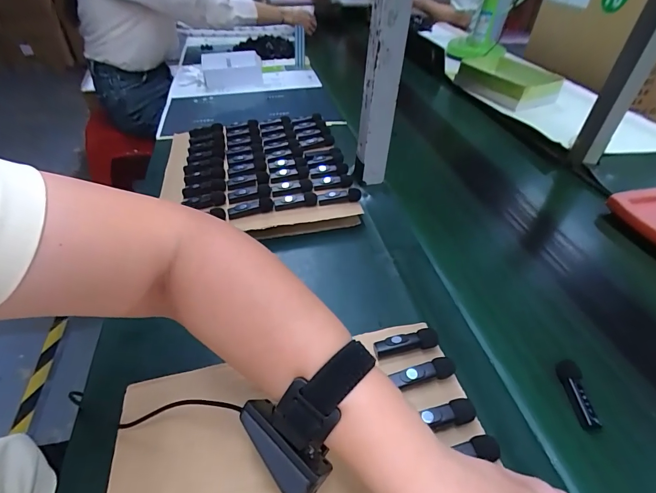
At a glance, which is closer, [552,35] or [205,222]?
[205,222]

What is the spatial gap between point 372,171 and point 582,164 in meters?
0.42

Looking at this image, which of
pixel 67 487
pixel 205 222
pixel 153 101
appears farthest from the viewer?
pixel 153 101

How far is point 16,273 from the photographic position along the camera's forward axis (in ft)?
0.59

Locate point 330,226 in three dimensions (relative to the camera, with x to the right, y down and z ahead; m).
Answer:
(0.004, -0.030, 0.531)

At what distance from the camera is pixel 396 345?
0.35 metres

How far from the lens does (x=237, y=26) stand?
123.6cm

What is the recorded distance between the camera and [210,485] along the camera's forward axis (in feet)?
0.92

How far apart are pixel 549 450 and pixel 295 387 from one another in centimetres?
26.7

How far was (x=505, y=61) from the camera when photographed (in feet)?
3.15

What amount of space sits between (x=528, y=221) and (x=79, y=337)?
1.39 m

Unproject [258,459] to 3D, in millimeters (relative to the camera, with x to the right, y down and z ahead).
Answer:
(-55, 169, 292)

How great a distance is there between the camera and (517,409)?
356 mm

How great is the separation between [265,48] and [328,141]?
70.0cm

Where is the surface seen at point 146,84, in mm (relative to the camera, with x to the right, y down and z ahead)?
(-618, -555, 1234)

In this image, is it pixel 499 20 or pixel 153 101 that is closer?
pixel 499 20

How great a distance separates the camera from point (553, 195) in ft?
2.37

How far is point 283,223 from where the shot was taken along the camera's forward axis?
0.51m

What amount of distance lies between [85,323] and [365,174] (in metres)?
1.17

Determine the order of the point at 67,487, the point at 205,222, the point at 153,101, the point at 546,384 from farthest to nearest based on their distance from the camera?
the point at 153,101 → the point at 546,384 → the point at 67,487 → the point at 205,222

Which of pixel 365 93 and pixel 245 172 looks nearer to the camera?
pixel 365 93

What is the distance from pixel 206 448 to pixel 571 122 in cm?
113.5

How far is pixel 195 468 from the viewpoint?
0.29 meters
